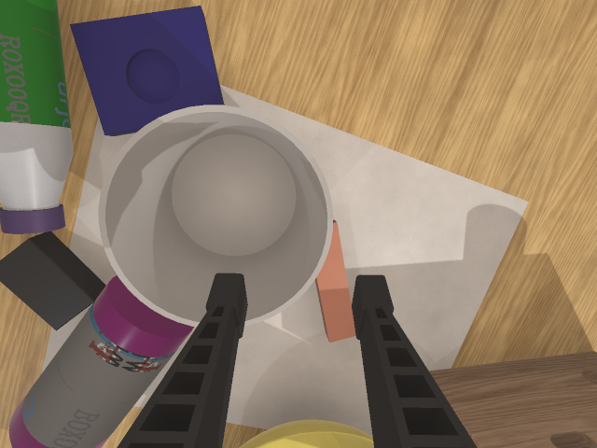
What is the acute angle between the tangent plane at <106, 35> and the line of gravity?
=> 90°
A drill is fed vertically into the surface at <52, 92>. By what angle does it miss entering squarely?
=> 74°
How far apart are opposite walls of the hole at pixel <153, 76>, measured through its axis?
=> 3 centimeters
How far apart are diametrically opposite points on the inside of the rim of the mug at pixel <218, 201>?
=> 9 centimeters
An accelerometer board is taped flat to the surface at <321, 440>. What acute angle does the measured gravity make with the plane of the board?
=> 90°
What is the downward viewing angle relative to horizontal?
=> 76°
